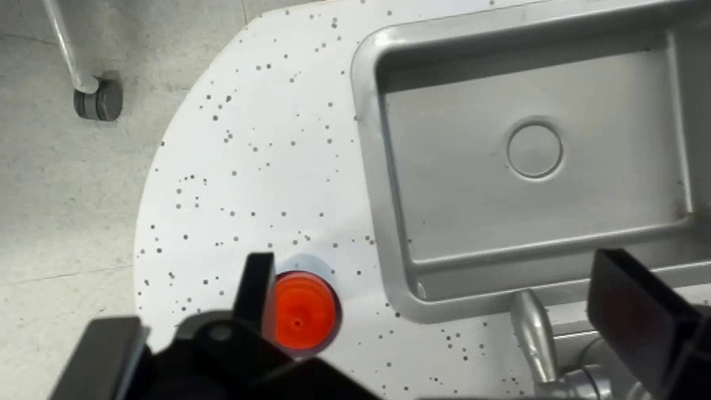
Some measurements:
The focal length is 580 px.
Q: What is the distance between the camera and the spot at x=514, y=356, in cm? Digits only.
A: 36.9
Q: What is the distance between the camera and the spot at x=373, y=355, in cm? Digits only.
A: 36.7
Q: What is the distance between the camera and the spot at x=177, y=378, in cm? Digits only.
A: 10.8
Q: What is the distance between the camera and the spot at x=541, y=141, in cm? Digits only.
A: 42.1
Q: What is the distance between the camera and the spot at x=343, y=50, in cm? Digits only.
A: 34.8
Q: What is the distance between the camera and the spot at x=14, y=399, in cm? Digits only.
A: 93.0
